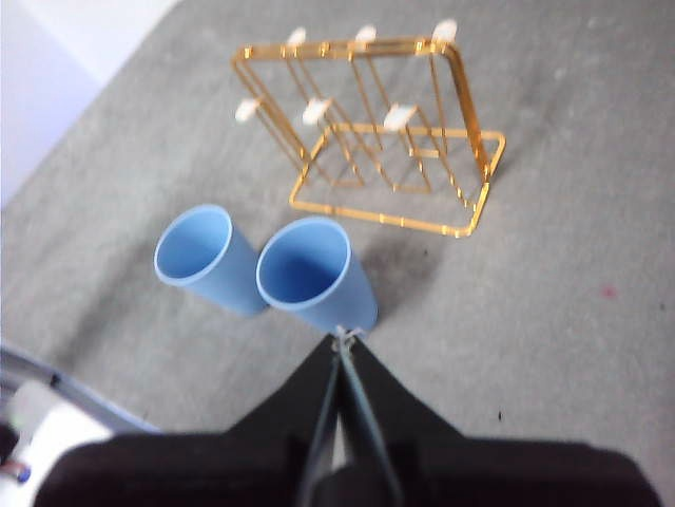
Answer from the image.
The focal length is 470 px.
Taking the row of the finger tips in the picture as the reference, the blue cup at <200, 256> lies above it.
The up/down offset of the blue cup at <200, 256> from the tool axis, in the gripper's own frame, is 11 cm down.
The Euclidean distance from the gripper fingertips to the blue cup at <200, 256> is 39 cm.
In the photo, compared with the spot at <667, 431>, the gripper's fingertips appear higher.
